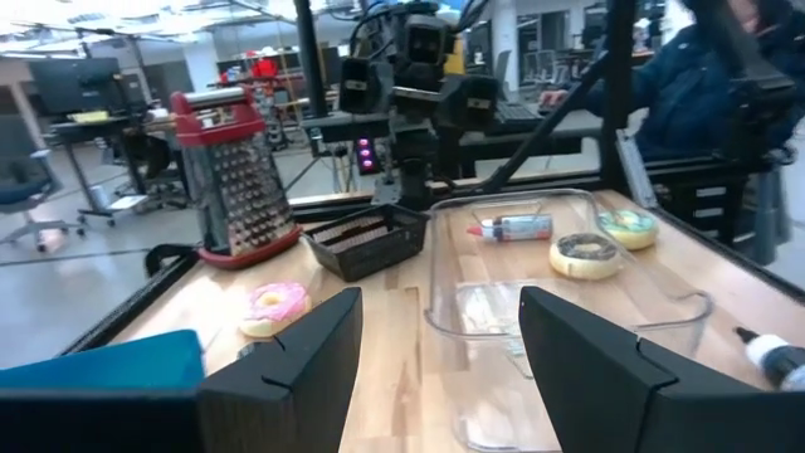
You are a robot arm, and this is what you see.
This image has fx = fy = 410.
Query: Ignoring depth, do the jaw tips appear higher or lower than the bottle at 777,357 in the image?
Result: higher
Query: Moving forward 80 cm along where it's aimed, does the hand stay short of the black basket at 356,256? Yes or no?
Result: no
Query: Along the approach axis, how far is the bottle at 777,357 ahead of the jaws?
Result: ~14.4 cm
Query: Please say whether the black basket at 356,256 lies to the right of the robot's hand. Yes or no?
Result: no
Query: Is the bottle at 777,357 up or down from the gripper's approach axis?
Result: down
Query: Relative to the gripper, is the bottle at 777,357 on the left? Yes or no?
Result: no
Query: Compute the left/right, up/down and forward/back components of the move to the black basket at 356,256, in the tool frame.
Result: left 7.4 cm / down 15.2 cm / forward 37.8 cm
